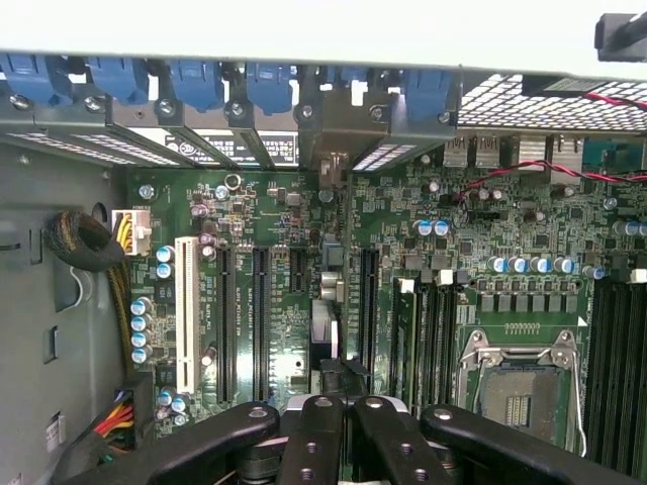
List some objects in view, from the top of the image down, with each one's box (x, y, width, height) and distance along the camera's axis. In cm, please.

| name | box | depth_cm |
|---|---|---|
| blue plastic clip | [0, 55, 73, 52] | 10.0 |
| blue plastic clip | [88, 58, 61, 47] | 10.1 |
| blue plastic clip | [169, 60, 55, 52] | 10.1 |
| blue plastic clip | [246, 64, 47, 51] | 10.3 |
| blue plastic clip | [401, 70, 51, 51] | 10.6 |
| green motherboard | [128, 162, 519, 291] | 23.4 |
| white power connector | [111, 210, 41, 46] | 20.4 |
| black cable bundle | [43, 211, 90, 164] | 16.2 |
| blue capacitor | [432, 220, 17, 17] | 22.4 |
| white expansion slot | [175, 236, 25, 157] | 21.3 |
| blue capacitor | [156, 246, 19, 17] | 21.8 |
| black memory slot | [252, 248, 19, 152] | 22.9 |
| black memory slot | [289, 248, 19, 45] | 22.7 |
| black memory slot | [359, 249, 20, 126] | 22.9 |
| black memory slot | [215, 250, 22, 152] | 22.8 |
| black memory slot | [584, 280, 63, 197] | 24.6 |
| black memory slot | [422, 284, 35, 121] | 23.2 |
| blue capacitor | [130, 297, 22, 19] | 21.9 |
| blue capacitor | [130, 314, 21, 17] | 22.0 |
| blue capacitor | [158, 387, 17, 20] | 22.4 |

